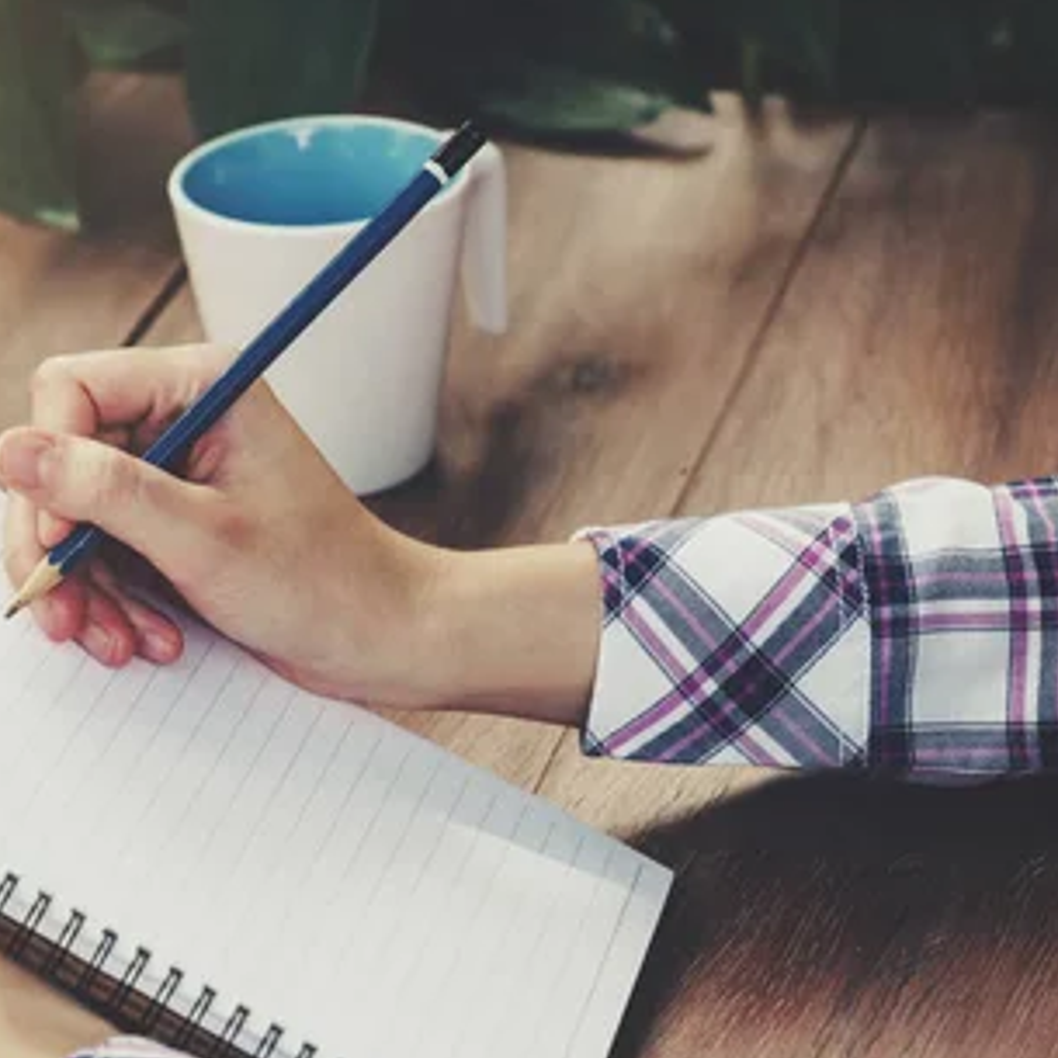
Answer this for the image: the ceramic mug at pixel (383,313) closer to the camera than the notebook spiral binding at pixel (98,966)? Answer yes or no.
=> No
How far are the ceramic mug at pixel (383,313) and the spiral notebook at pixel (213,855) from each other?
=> 0.185 m
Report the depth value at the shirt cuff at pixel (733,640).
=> 0.766 m
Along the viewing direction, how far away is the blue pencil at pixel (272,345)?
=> 0.753 m
